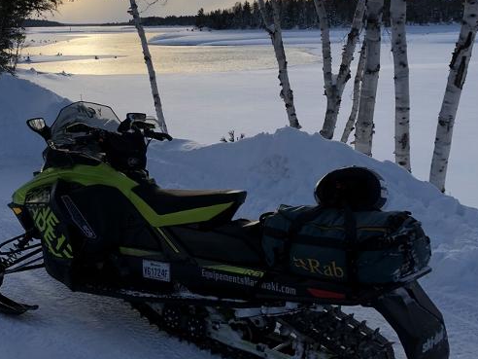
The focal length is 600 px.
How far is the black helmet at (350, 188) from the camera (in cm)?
268.9
